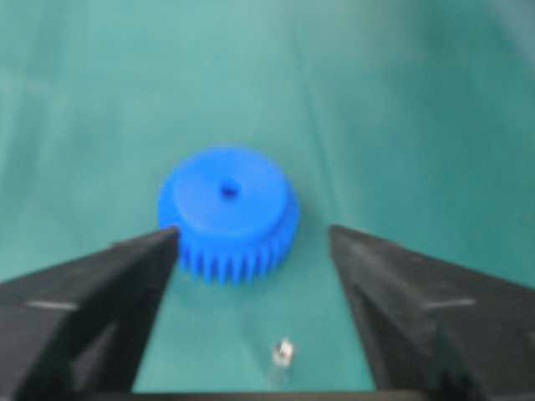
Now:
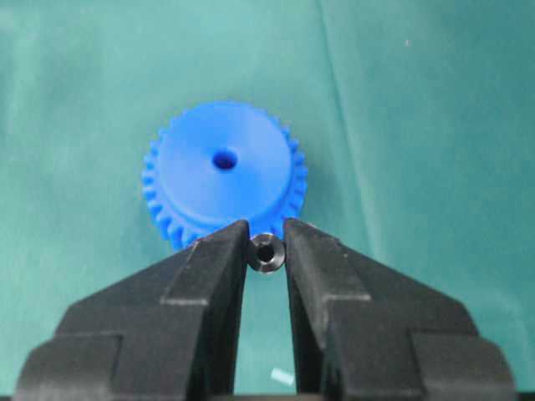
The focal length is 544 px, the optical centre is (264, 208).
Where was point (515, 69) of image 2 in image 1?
[478, 164]
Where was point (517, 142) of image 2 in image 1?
[483, 218]
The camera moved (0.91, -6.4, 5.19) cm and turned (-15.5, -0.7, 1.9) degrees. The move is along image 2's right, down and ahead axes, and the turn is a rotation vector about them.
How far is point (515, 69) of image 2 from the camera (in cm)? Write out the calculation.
In image 1: (478, 164)
Lens distortion: small
Without the rotation = (478, 164) rotated by (15.5, 0.7, -1.9) degrees = (495, 0)
Parallax in y = 0 - 69 = -69 px
Pixels from centre = 0 - 208 = -208 px
Depth = (focal length · move down - pixels from centre · move ahead) / parallax = (544 · (-6.4) - (-208) · 5.19) / (-69) = (-3481.6 - (-1079.52)) / (-69) = -2402.08 / (-69) = 34.8 cm
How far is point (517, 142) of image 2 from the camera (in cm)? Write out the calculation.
In image 1: (483, 218)
Lens distortion: small
Without the rotation = (483, 218) rotated by (15.5, 0.7, -1.9) degrees = (496, 60)
Parallax in y = 60 - 142 = -82 px
Pixels from centre = 60 - 208 = -148 px
Depth = (focal length · move down - pixels from centre · move ahead) / parallax = (544 · (-6.4) - (-148) · 5.19) / (-82) = (-3481.6 - (-768.12)) / (-82) = -2713.48 / (-82) = 33.1 cm
